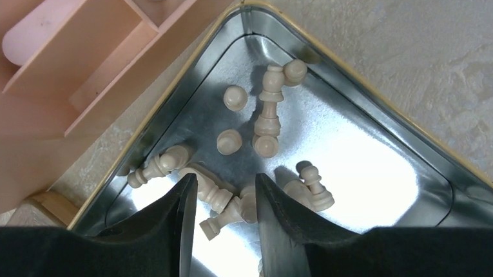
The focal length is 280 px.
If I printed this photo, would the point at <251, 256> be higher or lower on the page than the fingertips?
lower
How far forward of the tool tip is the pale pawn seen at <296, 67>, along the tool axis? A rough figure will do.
5cm
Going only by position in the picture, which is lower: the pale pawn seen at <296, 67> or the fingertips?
the fingertips
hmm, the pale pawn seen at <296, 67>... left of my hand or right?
right
